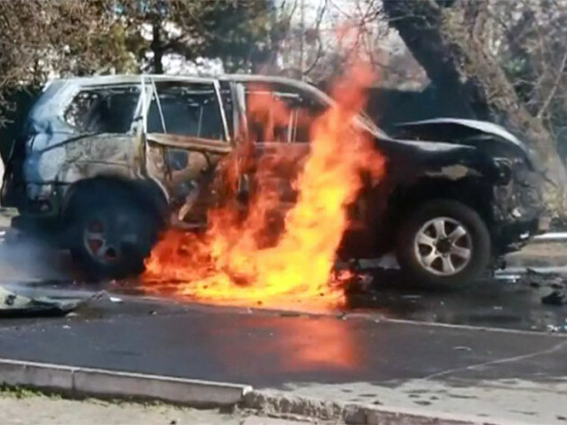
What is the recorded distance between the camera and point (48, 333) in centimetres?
882

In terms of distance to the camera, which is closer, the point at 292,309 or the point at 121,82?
the point at 292,309

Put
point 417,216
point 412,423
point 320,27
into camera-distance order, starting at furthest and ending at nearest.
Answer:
point 320,27
point 417,216
point 412,423

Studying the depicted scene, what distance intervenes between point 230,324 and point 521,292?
3499 millimetres

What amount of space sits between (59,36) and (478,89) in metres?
6.47

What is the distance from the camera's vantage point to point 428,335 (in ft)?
29.4

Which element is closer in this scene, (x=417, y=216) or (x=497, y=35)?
(x=417, y=216)

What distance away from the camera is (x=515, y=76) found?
2038cm

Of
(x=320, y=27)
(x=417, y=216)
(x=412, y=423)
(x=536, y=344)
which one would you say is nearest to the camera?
(x=412, y=423)

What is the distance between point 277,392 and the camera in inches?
266

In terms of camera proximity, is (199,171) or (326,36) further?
(326,36)

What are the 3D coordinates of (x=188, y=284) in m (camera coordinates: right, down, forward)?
(-0.93, 0.70, 11.65)

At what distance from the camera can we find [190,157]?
11.9 metres

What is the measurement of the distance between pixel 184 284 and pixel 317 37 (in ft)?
28.2

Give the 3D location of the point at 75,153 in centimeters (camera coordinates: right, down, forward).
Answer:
(-210, -59, 1208)

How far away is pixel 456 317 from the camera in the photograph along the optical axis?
1002 cm

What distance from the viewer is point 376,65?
64.8 ft

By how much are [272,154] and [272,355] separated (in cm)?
401

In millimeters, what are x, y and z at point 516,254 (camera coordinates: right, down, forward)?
(2859, 509, 14674)

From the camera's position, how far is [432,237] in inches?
453

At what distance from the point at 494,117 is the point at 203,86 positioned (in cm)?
708

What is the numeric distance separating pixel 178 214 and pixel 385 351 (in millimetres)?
4118

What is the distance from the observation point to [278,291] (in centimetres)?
1113
